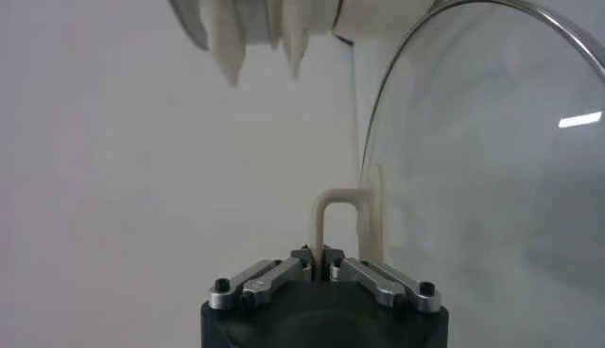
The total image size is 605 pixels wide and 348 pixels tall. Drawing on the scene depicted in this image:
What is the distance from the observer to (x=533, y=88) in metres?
0.173

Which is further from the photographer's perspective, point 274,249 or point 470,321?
point 274,249

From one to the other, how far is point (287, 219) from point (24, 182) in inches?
19.26

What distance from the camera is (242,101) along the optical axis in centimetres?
57.9

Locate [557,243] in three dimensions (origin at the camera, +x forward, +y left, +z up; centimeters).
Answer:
(16.4, -13.5, -3.6)

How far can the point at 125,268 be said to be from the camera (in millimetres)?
576

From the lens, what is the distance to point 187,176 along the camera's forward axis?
578 millimetres

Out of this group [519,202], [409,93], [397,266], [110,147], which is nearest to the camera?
[519,202]

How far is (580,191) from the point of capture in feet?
0.493

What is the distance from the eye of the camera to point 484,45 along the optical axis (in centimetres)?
21.0

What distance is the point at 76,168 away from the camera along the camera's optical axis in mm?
570

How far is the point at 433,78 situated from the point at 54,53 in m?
0.656

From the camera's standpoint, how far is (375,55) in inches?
17.47

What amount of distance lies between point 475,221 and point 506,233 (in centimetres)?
3.1

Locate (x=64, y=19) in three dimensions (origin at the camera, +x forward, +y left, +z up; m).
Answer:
(0.565, 0.439, 0.286)

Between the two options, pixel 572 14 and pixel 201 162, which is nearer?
pixel 572 14

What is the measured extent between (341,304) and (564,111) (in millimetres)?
148

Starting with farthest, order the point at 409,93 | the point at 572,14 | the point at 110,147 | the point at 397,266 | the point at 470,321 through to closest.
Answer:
the point at 110,147
the point at 397,266
the point at 409,93
the point at 470,321
the point at 572,14

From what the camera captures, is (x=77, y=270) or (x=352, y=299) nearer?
(x=352, y=299)

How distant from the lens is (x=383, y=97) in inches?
16.59

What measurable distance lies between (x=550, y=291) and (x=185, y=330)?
23.14 inches

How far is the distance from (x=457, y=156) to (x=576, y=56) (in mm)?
112

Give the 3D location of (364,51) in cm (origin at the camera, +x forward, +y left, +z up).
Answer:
(49.6, -9.6, 19.8)
